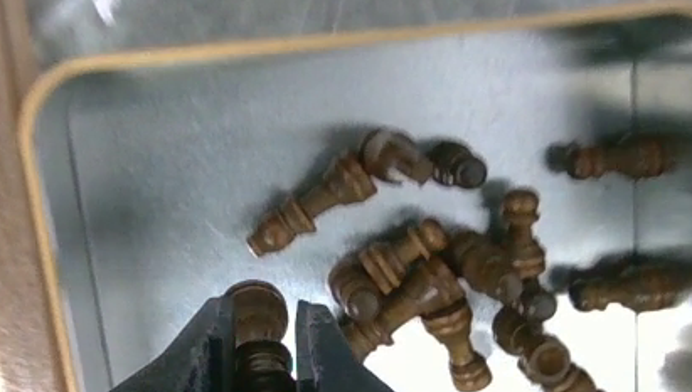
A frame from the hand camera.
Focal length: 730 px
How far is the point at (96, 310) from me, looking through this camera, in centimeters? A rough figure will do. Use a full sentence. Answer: The point at (96, 310) appears at a camera distance of 23 cm.
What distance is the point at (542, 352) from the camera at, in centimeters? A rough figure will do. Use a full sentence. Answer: The camera sees the point at (542, 352) at a depth of 24 cm.
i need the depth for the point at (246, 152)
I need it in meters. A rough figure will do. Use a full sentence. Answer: The camera is separated from the point at (246, 152) by 0.23 m.
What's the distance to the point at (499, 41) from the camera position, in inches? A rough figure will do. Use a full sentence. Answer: Relative to the camera, the point at (499, 41) sits at a depth of 9 in.
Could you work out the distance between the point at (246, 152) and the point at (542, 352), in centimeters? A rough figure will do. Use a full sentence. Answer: The point at (246, 152) and the point at (542, 352) are 12 cm apart.
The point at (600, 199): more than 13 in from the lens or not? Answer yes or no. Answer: no
